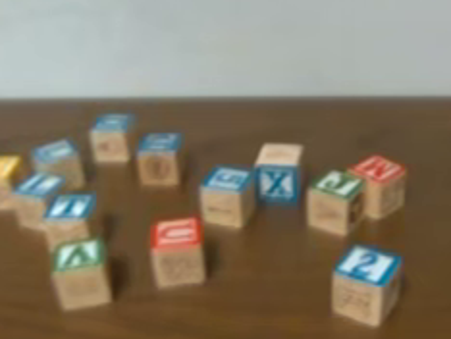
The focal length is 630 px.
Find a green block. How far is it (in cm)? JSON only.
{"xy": [78, 255], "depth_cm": 37.2}
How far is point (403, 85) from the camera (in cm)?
58.7
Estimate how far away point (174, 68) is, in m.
0.61
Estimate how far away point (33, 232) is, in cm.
45.2
